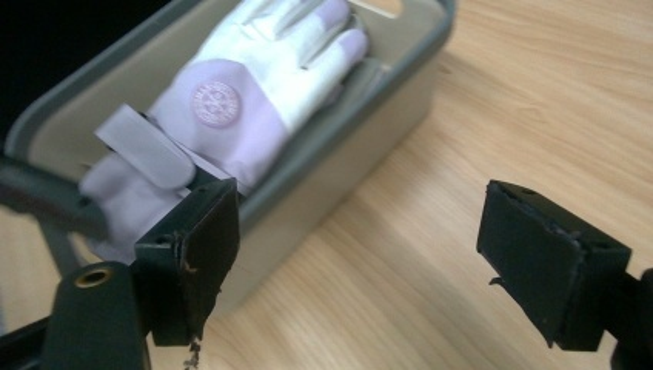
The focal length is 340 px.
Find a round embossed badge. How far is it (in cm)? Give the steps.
Position in the image: (216, 99)
Endpoints: (193, 103), (239, 103)
Apparent span = 239 - 193 = 46 px
Actual span: about 2.8 cm
Distance from the camera = focal length * actual span / apparent span = 340 * 2.8 / 46 = 20.7 cm
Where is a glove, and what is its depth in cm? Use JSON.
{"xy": [273, 60], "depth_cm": 22.7}
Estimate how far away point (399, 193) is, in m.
0.241
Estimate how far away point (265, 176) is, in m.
0.213
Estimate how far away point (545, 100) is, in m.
0.251
